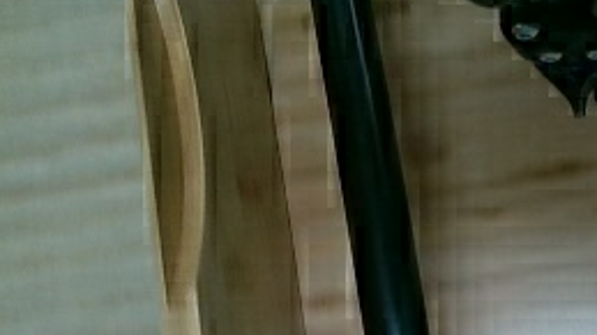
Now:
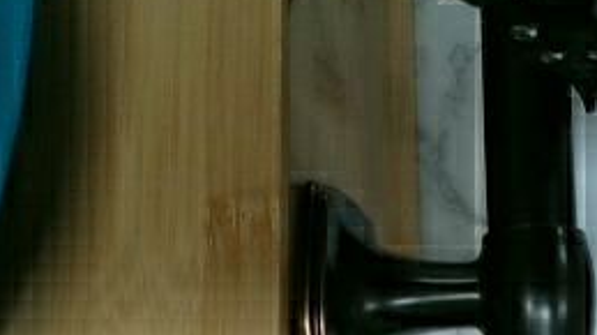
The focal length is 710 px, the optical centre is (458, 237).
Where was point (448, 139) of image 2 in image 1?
out of view
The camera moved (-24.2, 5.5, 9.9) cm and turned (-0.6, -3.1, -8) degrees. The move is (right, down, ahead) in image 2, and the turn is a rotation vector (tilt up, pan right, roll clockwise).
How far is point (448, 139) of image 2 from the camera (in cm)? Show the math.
Match in image 1: out of view, so can't triangulate
Estimated depth ~ 24.1 cm
